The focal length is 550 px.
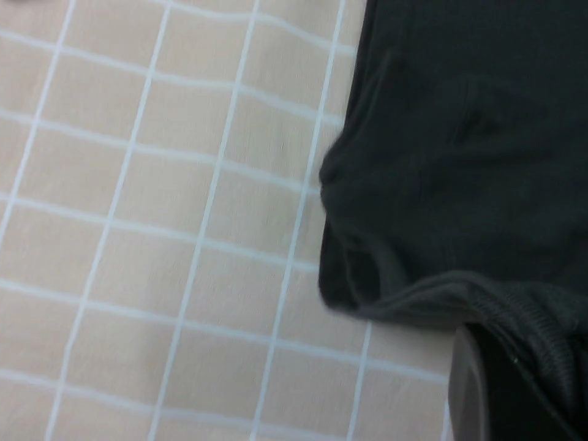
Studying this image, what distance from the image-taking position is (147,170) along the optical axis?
0.925ft

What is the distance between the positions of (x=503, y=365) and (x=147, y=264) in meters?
0.210

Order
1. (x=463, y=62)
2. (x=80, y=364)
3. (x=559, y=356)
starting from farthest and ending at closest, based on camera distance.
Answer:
(x=463, y=62)
(x=80, y=364)
(x=559, y=356)

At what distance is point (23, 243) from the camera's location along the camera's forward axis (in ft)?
0.879

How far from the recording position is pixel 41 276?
0.267 m

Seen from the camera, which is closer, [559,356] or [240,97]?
[559,356]

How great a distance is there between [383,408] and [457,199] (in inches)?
4.55

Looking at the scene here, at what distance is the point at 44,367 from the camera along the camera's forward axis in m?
0.261

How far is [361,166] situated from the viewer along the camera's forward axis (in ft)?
0.966

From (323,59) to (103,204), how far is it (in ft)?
0.459

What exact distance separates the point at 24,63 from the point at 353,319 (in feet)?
0.693

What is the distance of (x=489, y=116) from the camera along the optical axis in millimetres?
303

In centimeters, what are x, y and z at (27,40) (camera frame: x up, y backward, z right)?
(9.1, -28.4, -13.5)

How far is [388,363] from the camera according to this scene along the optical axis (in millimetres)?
285

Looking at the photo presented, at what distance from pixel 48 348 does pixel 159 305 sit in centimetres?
5.4

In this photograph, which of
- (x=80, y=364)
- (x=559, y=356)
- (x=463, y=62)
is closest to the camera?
(x=559, y=356)

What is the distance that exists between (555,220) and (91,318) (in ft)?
0.792

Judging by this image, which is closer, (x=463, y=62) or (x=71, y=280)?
(x=71, y=280)

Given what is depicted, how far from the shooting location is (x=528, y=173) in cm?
30.1

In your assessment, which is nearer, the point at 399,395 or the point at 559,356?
the point at 559,356

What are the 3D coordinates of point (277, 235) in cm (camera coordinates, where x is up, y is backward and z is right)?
(-0.8, -28.7, -0.9)

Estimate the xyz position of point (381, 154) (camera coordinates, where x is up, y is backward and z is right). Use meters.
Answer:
(0.036, -0.297, 0.047)

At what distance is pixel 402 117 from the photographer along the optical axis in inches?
11.90
